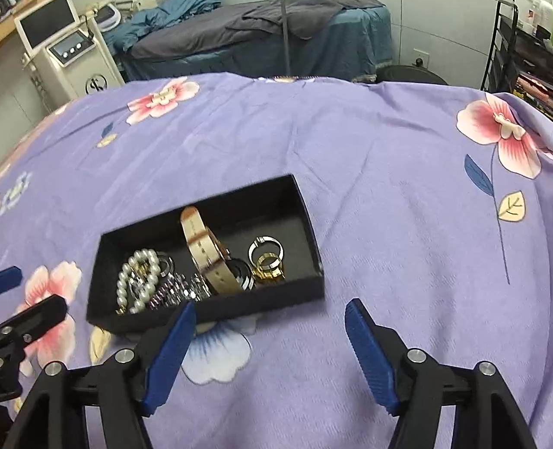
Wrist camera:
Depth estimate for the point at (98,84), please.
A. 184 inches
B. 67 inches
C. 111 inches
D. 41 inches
D. 41 inches
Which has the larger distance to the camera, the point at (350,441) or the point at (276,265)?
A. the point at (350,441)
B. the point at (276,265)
B. the point at (276,265)
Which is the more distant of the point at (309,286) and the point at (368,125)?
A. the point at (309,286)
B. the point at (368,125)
B. the point at (368,125)
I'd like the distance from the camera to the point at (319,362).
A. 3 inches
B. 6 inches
B. 6 inches
